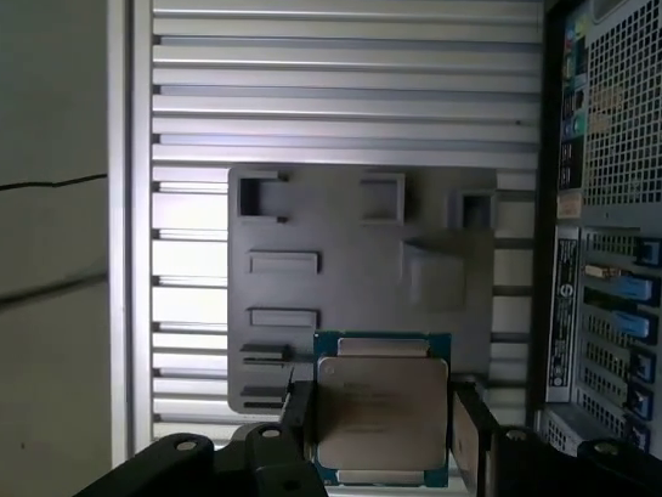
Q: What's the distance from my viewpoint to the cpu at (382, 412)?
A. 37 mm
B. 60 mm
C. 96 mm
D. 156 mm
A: D.
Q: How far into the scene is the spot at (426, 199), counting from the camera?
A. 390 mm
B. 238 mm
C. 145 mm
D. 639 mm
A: A.
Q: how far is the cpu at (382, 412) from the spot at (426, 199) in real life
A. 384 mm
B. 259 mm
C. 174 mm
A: B.
